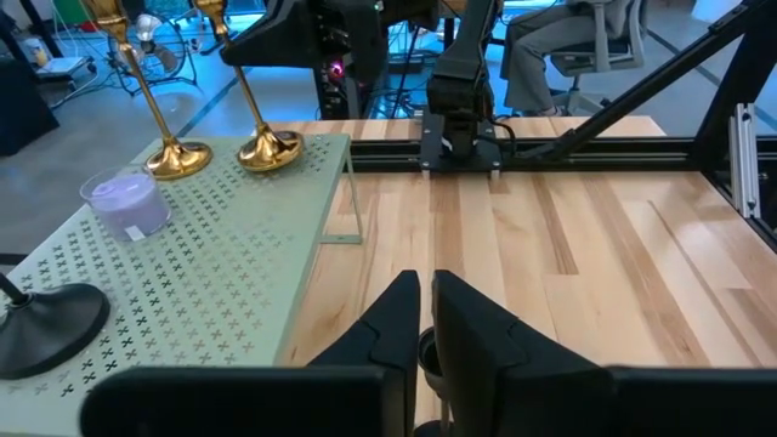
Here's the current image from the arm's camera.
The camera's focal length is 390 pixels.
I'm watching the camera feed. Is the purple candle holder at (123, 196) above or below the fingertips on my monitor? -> above
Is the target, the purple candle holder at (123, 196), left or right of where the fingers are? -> left
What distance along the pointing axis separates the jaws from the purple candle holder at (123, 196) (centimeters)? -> 20.2
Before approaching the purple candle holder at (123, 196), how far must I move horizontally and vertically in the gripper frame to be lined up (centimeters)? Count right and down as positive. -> (-22.5, 3.1)
